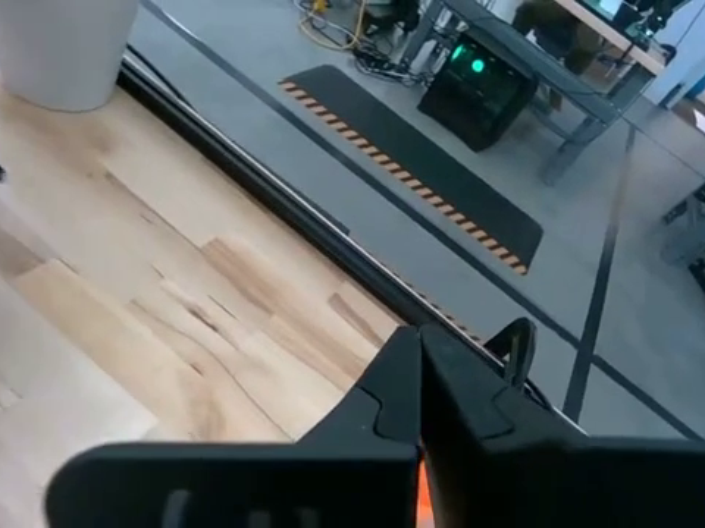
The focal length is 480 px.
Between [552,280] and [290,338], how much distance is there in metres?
2.099

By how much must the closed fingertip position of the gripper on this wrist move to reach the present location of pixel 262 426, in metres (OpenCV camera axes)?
(-0.081, 0.102, 0.248)

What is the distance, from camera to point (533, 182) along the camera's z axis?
9.331 feet

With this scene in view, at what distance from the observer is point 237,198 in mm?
492

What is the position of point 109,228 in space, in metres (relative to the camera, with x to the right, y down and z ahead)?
(-0.205, -0.030, 0.408)

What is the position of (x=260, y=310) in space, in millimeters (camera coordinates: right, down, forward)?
(-80, 41, 420)

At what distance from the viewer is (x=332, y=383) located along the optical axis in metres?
0.405

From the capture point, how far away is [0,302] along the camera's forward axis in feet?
1.096

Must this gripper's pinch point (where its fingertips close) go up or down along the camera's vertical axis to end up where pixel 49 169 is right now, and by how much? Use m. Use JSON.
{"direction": "up", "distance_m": 0.101}

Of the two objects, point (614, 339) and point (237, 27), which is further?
point (237, 27)

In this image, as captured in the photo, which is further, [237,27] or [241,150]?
[237,27]

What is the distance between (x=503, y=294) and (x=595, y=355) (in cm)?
49.3

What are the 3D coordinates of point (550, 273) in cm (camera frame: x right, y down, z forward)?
(96.4, 4.7, 228.4)

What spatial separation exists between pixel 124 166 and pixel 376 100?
7.726ft

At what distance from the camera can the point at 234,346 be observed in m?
0.388

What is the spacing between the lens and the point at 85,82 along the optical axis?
17.81 inches

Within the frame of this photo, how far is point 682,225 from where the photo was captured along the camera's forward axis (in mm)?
3343

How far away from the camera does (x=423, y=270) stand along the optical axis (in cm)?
190.4

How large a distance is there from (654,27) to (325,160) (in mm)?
2005

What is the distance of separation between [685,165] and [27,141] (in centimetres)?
500.3

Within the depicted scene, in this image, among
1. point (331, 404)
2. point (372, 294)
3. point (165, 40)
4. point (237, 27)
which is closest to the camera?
point (331, 404)

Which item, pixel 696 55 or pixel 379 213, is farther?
pixel 696 55

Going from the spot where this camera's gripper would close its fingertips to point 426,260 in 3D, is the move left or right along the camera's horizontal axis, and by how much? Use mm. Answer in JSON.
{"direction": "right", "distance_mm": 292}

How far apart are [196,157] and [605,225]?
2.982 meters

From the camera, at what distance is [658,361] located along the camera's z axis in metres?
2.211

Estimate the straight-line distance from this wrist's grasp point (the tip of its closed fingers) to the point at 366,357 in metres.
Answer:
0.334

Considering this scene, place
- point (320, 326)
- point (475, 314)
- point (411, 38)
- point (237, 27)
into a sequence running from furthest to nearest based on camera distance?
1. point (411, 38)
2. point (237, 27)
3. point (475, 314)
4. point (320, 326)
